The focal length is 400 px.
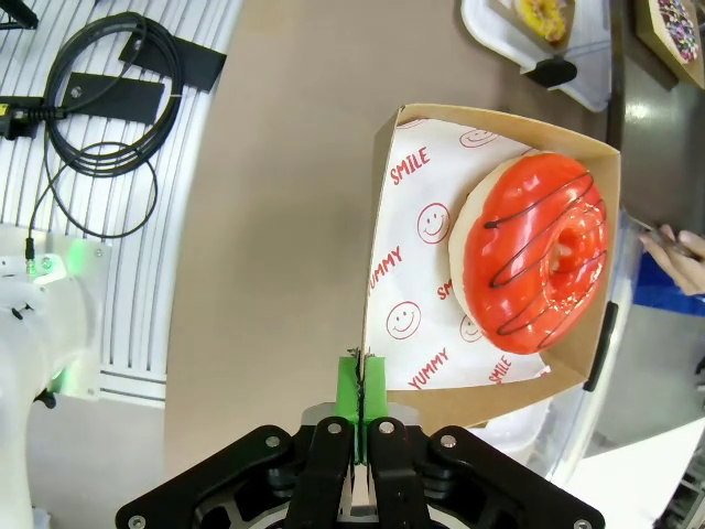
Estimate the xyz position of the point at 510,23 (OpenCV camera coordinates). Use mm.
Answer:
(220, -348, 449)

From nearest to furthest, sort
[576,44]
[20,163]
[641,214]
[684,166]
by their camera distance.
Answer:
[641,214], [684,166], [20,163], [576,44]

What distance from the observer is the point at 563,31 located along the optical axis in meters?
0.462

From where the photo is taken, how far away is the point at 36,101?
388mm

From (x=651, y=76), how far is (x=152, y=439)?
1583 millimetres

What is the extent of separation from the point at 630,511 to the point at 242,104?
151.6 cm

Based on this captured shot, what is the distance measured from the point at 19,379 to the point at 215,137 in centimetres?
31.1

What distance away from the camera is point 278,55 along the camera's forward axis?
38.3 centimetres

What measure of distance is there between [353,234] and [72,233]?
0.392 meters

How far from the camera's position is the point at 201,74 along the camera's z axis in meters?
0.475

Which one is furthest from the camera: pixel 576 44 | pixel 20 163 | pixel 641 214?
pixel 576 44

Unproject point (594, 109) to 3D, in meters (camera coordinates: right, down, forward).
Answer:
(0.387, -0.262, 0.519)

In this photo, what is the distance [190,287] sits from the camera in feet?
1.296

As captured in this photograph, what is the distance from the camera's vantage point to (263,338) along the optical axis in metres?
0.429

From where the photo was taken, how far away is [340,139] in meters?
0.421

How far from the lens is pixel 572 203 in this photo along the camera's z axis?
15.1 cm

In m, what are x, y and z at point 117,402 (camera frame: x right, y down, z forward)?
(-0.803, 0.441, 1.144)

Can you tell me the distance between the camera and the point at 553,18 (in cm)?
44.9

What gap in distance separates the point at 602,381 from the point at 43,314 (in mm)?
619

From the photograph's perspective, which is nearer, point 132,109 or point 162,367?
point 132,109

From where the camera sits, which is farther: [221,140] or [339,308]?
[339,308]

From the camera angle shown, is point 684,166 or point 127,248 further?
point 127,248

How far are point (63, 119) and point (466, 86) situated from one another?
539 millimetres
